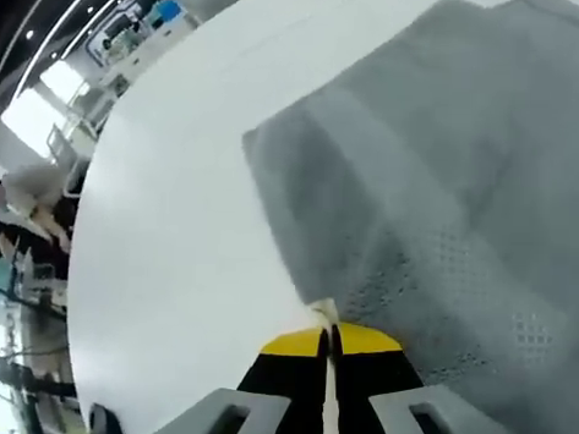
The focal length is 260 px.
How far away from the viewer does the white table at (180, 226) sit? 21.4 cm.
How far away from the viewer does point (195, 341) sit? 15.8 cm.
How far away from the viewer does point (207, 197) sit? 21.2 cm.
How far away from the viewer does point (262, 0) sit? 52.2 cm.
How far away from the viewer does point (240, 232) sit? 17.8 cm.
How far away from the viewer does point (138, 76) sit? 189.4 cm.
